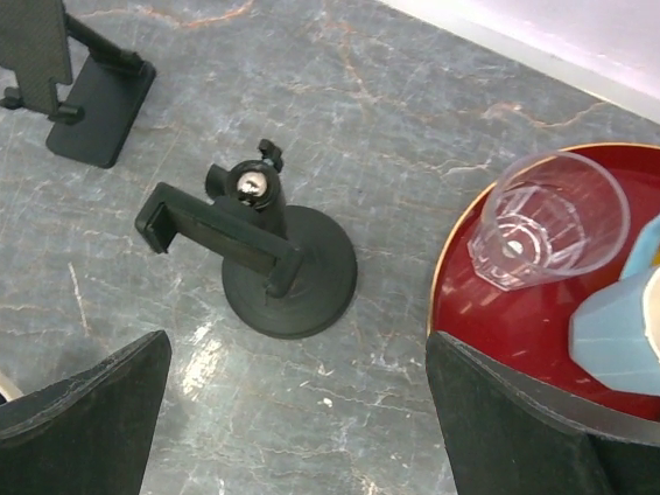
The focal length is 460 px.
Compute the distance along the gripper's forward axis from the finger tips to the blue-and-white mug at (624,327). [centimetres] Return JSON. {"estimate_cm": 6.7}
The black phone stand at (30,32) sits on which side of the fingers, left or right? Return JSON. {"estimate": "left"}
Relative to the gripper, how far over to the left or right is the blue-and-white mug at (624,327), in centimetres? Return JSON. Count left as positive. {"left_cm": -18.9}
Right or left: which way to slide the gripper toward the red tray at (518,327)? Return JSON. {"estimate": "right"}
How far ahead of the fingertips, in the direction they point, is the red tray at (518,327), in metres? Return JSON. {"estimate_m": 0.122}
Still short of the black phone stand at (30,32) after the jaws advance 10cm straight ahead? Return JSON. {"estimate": true}
